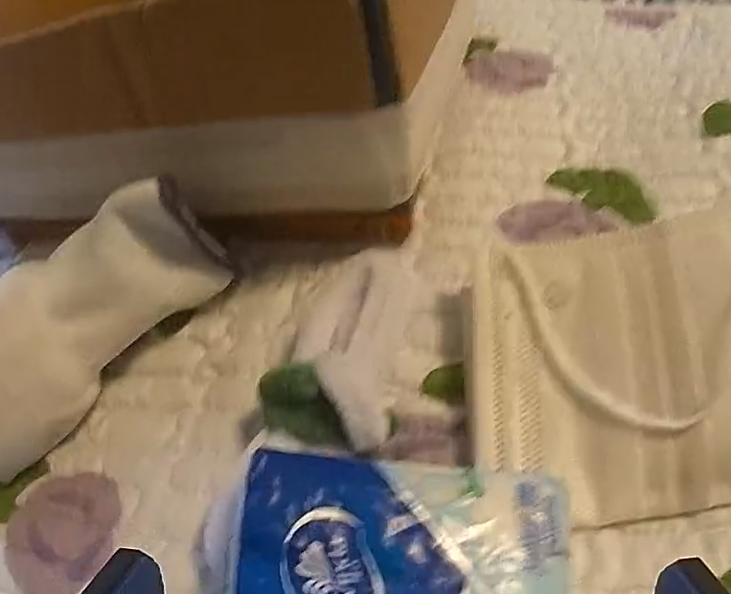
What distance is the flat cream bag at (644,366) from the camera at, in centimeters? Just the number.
14.5
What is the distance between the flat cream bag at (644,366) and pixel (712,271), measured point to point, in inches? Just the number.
1.3
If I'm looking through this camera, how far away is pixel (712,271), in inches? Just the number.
5.7
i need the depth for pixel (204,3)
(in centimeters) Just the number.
14.1
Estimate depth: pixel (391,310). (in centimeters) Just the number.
16.7
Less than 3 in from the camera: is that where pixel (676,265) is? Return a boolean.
false
